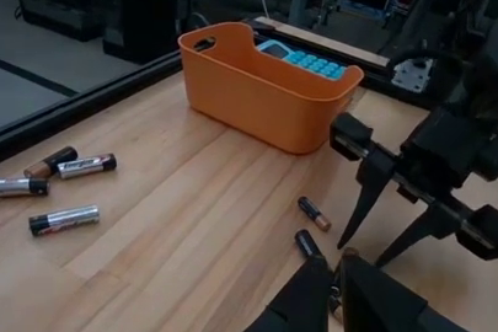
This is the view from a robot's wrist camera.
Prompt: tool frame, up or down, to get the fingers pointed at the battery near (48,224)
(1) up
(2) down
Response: 2

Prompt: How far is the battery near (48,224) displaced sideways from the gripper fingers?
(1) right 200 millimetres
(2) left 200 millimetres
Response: 2

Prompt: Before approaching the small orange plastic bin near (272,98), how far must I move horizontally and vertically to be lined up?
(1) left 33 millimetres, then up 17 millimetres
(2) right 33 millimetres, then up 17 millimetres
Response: 1

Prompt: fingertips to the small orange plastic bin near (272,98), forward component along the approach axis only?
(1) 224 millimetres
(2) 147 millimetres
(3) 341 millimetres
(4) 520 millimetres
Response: 3

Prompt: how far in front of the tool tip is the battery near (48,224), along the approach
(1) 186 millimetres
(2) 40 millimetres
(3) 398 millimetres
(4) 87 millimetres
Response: 1

